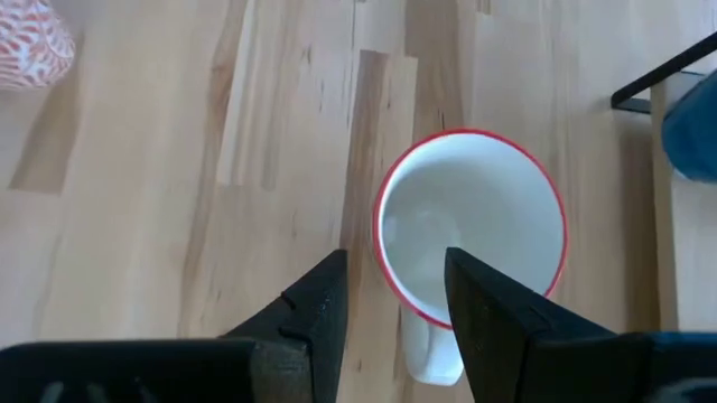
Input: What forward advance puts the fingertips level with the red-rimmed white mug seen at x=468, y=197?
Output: 0.087 metres ahead.
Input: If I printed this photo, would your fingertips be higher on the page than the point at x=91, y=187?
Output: No.
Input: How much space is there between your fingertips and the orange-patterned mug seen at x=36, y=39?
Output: approx 0.254 metres
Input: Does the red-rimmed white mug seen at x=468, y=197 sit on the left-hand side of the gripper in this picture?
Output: No.
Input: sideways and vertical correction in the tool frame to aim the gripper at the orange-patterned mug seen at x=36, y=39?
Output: Go 0.204 metres to the left and 0.071 metres up.
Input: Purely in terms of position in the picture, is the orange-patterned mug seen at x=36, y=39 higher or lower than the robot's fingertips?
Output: The orange-patterned mug seen at x=36, y=39 is higher in the picture.
